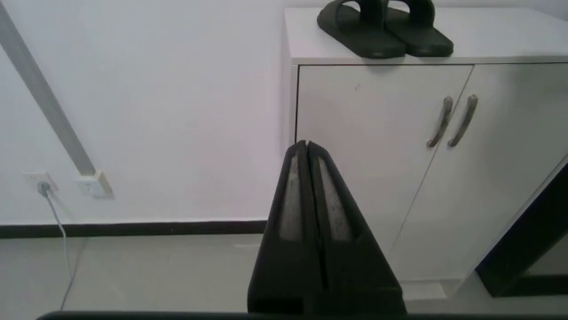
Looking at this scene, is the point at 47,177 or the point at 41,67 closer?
the point at 41,67

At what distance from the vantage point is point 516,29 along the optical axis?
422mm

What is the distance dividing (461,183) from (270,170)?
43.0cm

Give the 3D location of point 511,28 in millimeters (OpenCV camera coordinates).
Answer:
(342, -199, 425)

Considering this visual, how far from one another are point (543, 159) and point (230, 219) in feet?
2.40

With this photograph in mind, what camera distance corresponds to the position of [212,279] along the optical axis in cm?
81.0

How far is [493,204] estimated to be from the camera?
20.53 inches

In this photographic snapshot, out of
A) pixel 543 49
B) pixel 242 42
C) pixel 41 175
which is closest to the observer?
pixel 543 49

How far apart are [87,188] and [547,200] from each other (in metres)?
1.05

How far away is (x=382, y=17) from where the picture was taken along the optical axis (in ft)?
1.22

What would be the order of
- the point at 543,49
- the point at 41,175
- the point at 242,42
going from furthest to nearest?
1. the point at 41,175
2. the point at 242,42
3. the point at 543,49

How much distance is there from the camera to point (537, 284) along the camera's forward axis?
2.594ft

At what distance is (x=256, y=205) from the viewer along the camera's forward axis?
0.84 meters

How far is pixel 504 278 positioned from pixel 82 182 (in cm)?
111.0

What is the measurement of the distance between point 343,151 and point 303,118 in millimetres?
85

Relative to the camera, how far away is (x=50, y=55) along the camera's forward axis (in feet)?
1.79

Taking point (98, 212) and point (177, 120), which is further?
point (98, 212)

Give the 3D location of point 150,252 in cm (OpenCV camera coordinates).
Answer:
(-39.0, 26.7, 85.6)

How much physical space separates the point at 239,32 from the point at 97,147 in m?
0.44

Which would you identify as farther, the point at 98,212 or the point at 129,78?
the point at 98,212

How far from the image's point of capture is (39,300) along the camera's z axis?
2.492 ft

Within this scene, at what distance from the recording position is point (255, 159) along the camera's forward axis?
2.380ft

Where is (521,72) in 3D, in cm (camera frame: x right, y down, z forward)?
(29.7, -11.2, 35.3)
